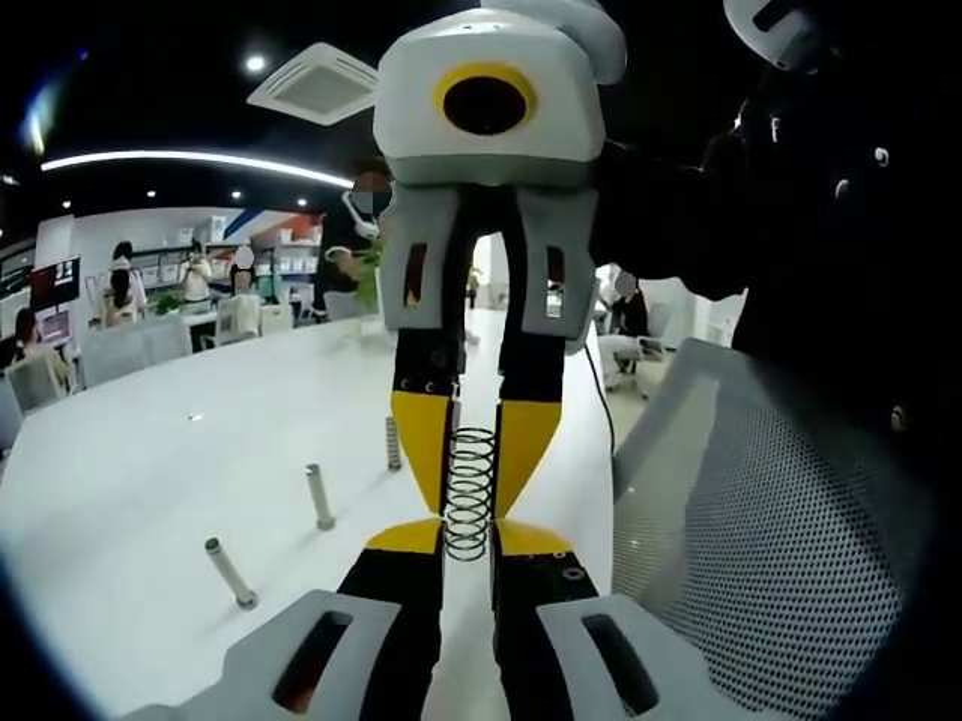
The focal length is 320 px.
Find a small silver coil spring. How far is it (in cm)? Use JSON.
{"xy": [472, 496], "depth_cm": 11.1}
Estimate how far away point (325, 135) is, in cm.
260.6
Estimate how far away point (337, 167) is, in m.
3.279
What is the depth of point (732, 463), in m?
0.174
